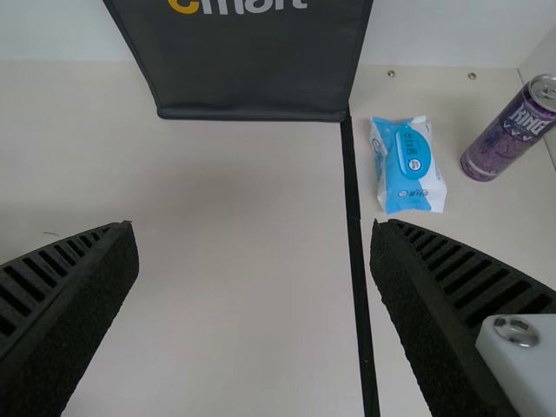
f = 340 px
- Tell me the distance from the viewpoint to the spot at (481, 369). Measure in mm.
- The camera is 60 millimetres from the spot at (481, 369).
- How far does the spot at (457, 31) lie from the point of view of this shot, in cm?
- Depth: 53.4 centimetres.
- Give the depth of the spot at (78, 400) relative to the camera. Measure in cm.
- It's roughly 37.3 centimetres from the lens.
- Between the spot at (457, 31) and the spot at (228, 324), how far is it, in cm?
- I'd say 55.6 centimetres.
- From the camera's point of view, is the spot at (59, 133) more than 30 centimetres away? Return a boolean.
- true
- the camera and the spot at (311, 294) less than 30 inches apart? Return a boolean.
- true
